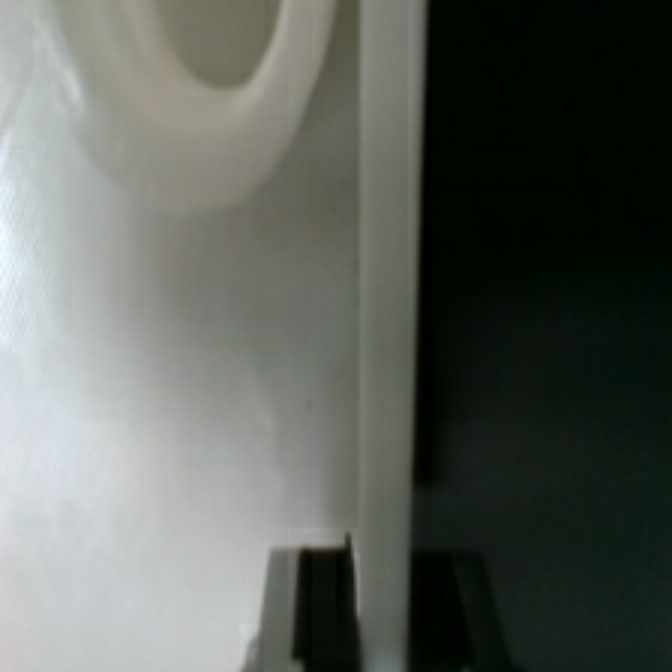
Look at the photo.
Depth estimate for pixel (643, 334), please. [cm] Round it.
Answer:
It's about 9 cm away.
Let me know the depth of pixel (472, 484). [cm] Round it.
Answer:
Roughly 9 cm.
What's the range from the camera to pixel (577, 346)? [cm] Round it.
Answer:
I'd estimate 9 cm.
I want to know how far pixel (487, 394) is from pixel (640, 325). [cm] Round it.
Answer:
Roughly 3 cm.
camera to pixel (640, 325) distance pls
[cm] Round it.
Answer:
Maybe 9 cm.
